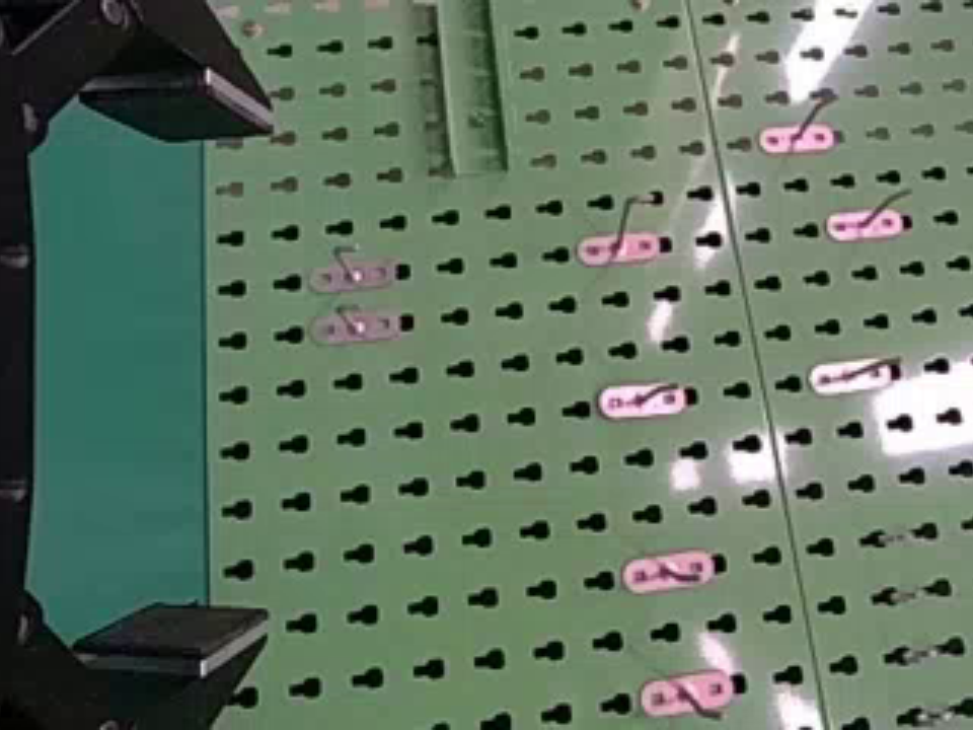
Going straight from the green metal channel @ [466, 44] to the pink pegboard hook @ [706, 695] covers 651 mm.
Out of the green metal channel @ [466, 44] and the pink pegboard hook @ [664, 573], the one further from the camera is the green metal channel.
